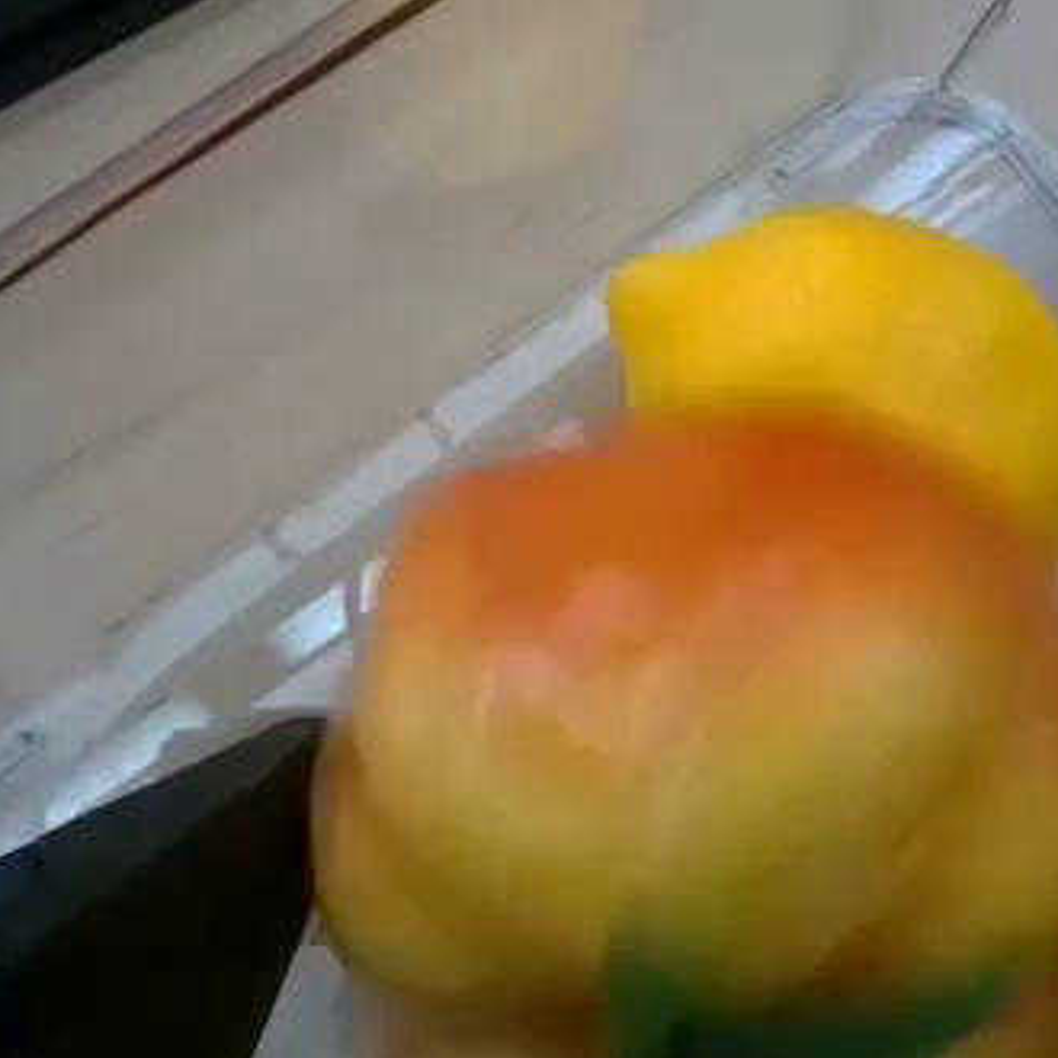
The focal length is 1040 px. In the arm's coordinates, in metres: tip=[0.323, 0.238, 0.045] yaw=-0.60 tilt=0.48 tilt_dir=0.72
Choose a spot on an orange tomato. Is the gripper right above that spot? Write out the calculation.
Orange tomato: pixel (726, 735)
Going straight down, the gripper lands at: (714, 765)
Gap right in the picture ≈ -0.006 m
Gap up in the picture ≈ 0.004 m
Picture right, in the arm's axes = (cos(yaw), sin(yaw)) = (cos(-0.60), sin(-0.60)) = (0.825, -0.565)
Picture up, in the arm's axes = (-sin(yaw), cos(yaw)) = (0.565, 0.825)
Move = gap right * picture right + gap up * picture up = -0.006 * (0.825, -0.565) + 0.004 * (0.565, 0.825) = (-0.003, 0.007) m
New position = tip + move = (0.323, 0.238) + (-0.003, 0.007) = (0.320, 0.245) m
Distance to move = sqrt((-0.003)^2 + 0.007^2) = 0.008 m
Lined up (within 0.02 m)? 0.008 < 0.02, so yes
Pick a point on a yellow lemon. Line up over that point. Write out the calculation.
Yellow lemon: pixel (870, 335)
Going straight down, the gripper lands at: (714, 765)
Gap right in the picture ≈ 0.020 m
Gap up in the picture ≈ 0.049 m
Picture right, in the arm's axes = (cos(yaw), sin(yaw)) = (cos(-0.60), sin(-0.60)) = (0.825, -0.565)
Picture up, in the arm's axes = (-sin(yaw), cos(yaw)) = (0.565, 0.825)
Move = gap right * picture right + gap up * picture up = 0.020 * (0.825, -0.565) + 0.049 * (0.565, 0.825) = (0.044, 0.029) m
New position = tip + move = (0.323, 0.238) + (0.044, 0.029) = (0.367, 0.267) m
Distance to move = sqrt(0.044^2 + 0.029^2) = 0.053 m
Already lined up (within 0.02 m)? 0.053 >= 0.02, so no
